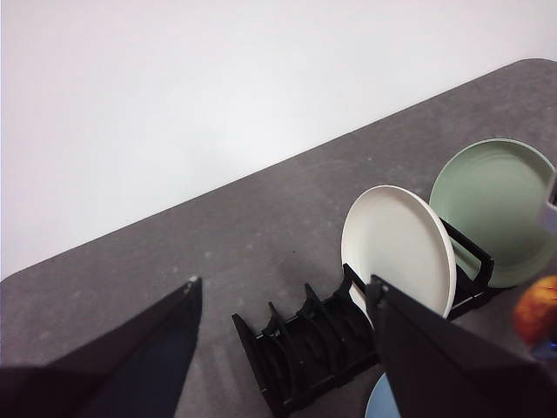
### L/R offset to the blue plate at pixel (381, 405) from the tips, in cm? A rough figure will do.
12 centimetres right

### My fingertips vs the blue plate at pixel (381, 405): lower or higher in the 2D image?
higher

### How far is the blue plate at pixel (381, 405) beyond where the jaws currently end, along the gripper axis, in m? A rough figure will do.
0.25 metres

